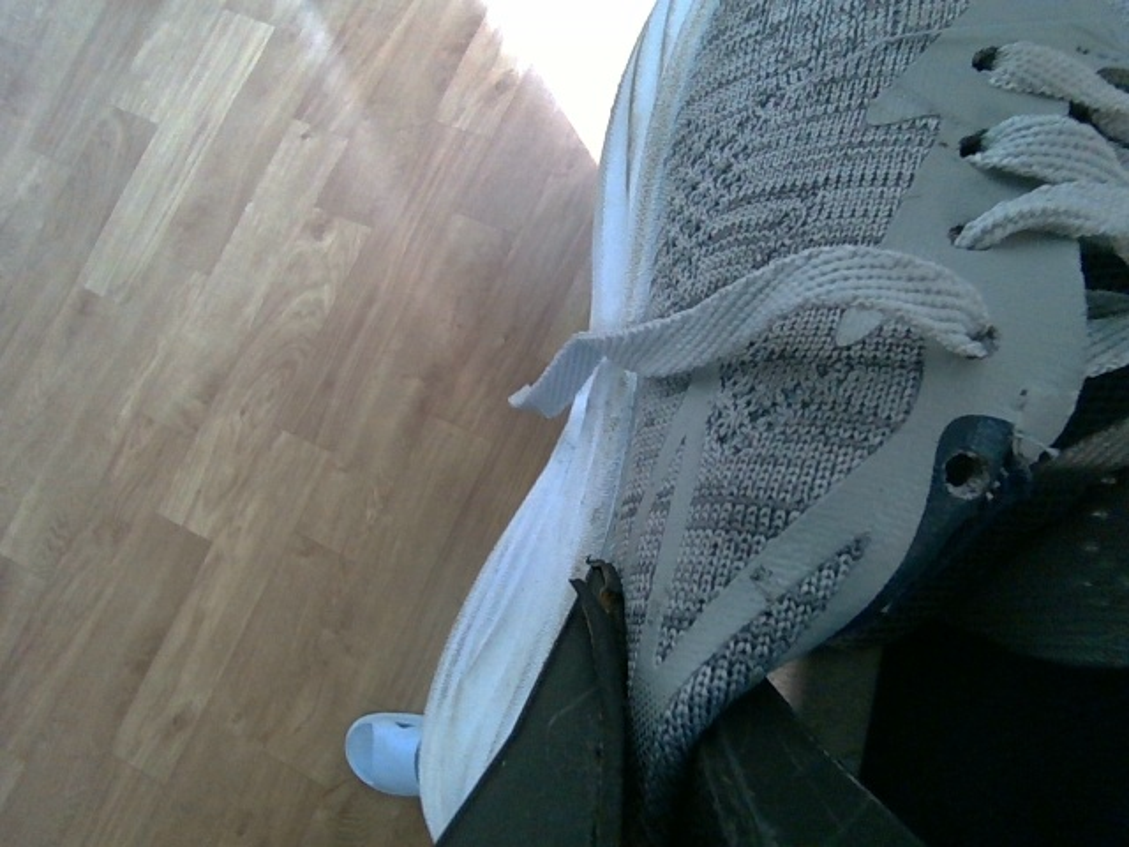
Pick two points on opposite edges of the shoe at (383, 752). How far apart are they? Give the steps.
Physical span ≈ 6.7 cm
Edges: (383, 713), (383, 791)
Span in pixels = 791 − 713 = 78 px
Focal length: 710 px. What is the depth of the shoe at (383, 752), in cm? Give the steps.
Depth = focal length × physical span / span in pixels = 710 × 6.7 / 78 = 61.0 cm
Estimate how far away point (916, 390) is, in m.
0.071
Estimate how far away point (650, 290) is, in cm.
10.9
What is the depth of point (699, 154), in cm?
10.8
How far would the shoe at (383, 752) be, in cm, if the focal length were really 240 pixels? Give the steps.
Depth = focal length × physical span / span in pixels = 240 × 6.7 / 78 = 20.6 cm
